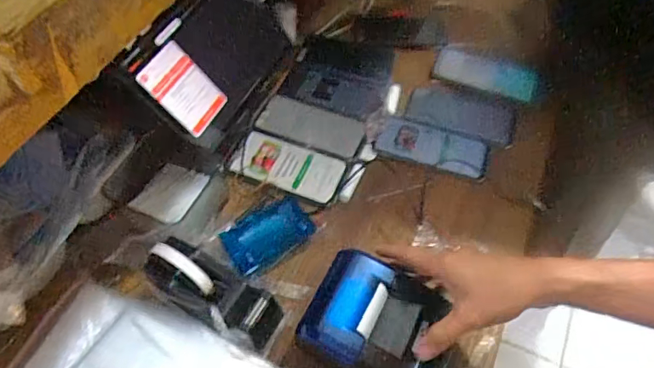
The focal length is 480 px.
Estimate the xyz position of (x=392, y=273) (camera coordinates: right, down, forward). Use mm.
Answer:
(70, 94, 506)

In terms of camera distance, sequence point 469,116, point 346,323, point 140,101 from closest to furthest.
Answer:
point 346,323 < point 140,101 < point 469,116

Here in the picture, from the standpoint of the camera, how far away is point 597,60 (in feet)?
2.187

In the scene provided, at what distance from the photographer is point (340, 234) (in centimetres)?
62.9

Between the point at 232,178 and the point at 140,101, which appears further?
the point at 232,178

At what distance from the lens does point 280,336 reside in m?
0.546

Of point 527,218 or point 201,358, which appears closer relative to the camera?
point 201,358

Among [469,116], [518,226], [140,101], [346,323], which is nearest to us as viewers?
[346,323]

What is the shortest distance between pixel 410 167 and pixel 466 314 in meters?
0.285

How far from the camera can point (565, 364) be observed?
1242 millimetres

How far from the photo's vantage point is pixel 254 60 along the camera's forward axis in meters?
0.798

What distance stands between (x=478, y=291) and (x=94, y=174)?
46.2 centimetres

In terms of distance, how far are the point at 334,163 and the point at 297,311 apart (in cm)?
21.7

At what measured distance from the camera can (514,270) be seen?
0.431 meters

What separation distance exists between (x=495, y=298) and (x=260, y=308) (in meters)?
0.236

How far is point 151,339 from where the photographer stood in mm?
513

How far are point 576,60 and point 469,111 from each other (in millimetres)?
159

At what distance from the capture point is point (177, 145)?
63.2 centimetres

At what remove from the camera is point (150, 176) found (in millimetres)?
633

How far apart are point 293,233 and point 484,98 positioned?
383mm

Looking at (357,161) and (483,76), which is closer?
(357,161)

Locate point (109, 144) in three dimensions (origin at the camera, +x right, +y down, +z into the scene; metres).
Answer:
(-0.271, -0.049, 0.597)

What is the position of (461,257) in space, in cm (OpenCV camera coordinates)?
(13.0, 7.2, 46.6)
